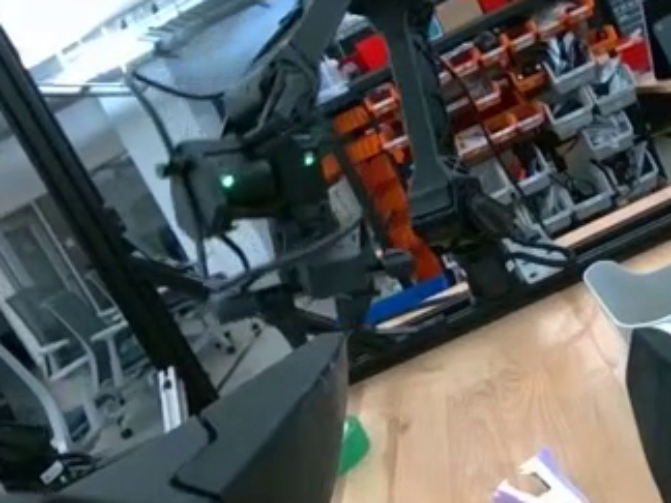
**Which is closer to where the photo was taken from, the point at <657, 359> or the small purple stapler remover @ <551, 495>? Answer in a sentence.**
When the point at <657, 359> and the small purple stapler remover @ <551, 495> are compared by distance to the camera, the closer is the point at <657, 359>.

**What depth does the camera see the point at <446, 48> at? Answer in a sentence.**
The estimated depth of the point at <446, 48> from the camera is 226.8 cm.

**From this vantage point, how far off is the point at <367, 406>? Answer in a sentence.**
The estimated depth of the point at <367, 406> from the camera is 67.8 cm.

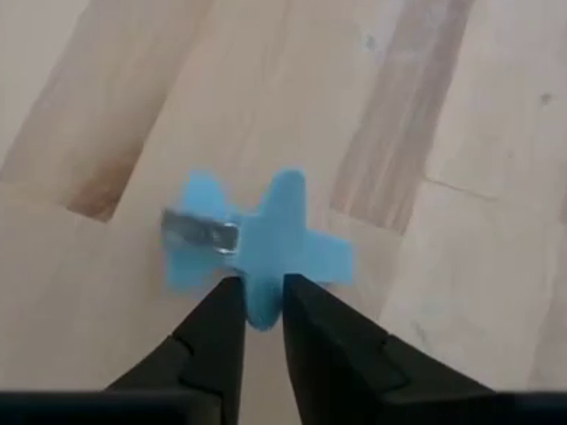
**Which is closer to where the photo was taken from, the blue staple remover @ <255, 240> or the point at <29, 170>? Answer in a sentence.**
When the blue staple remover @ <255, 240> and the point at <29, 170> are compared by distance to the camera, the closer is the blue staple remover @ <255, 240>.

**What depth does the camera see the point at <210, 237> at? Answer in a sentence.**
The estimated depth of the point at <210, 237> from the camera is 14.0 cm.

**From this vantage point, how far off is the point at <135, 145>? Answer in a sentence.**
The estimated depth of the point at <135, 145> from the camera is 16.4 cm.

